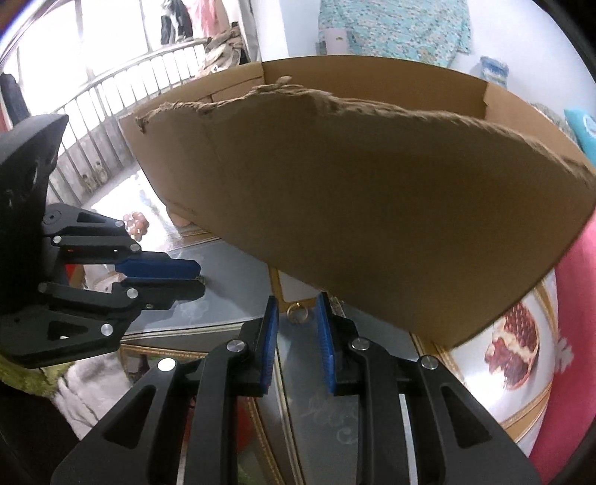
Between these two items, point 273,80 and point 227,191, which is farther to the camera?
point 273,80

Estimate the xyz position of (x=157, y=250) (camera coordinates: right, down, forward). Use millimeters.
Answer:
(-122, 3, 177)

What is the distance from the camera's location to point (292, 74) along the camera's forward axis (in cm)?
23.7

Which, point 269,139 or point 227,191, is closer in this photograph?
point 269,139

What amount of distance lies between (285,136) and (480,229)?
2.45 inches

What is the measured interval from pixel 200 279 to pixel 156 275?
3.3 cm

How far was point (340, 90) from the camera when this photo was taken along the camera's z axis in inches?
8.80

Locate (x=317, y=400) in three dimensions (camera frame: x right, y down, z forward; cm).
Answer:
(1.1, 7.4, 9.3)

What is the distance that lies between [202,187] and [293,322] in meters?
0.094

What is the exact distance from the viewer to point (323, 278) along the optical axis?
0.389 ft

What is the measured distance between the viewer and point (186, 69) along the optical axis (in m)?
1.753

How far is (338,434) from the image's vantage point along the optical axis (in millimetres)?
79

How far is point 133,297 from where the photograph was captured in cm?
10.1

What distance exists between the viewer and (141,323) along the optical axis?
131 millimetres

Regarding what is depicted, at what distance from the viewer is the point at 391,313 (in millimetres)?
104

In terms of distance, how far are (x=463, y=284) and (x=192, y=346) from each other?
0.140 meters

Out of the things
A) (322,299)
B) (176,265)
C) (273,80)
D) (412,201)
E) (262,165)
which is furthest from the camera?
(273,80)

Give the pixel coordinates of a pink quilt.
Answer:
(570,336)
